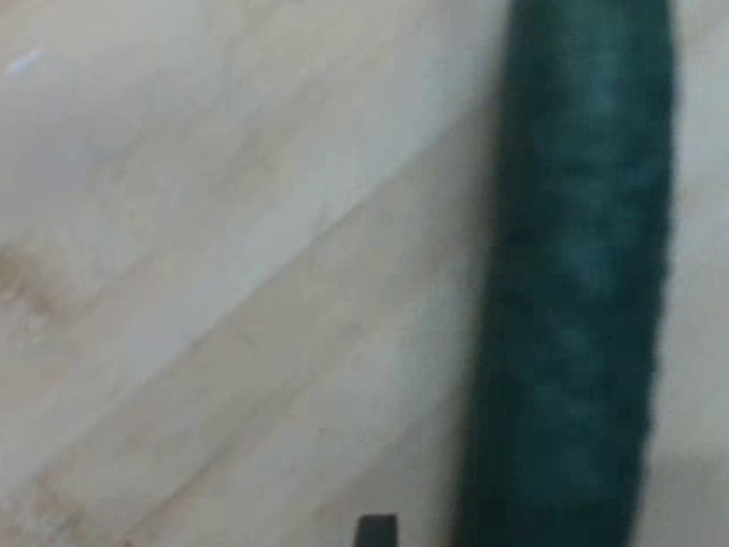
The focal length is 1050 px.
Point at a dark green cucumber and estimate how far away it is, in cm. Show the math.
Pixel: (560, 423)
Edges: (482, 312), (656, 331)
Span in the image = √((656 − 482)² + (331 − 312)²) = 175 px
True span ≈ 3.8 cm
Distance = focal length × true span ÷ span in the image = 1050 × 3.8 ÷ 175 = 22.8 cm
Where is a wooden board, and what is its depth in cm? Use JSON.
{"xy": [191, 161], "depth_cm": 24.9}
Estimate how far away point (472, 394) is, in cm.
23.3
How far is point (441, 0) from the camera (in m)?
0.258
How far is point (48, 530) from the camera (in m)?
0.229
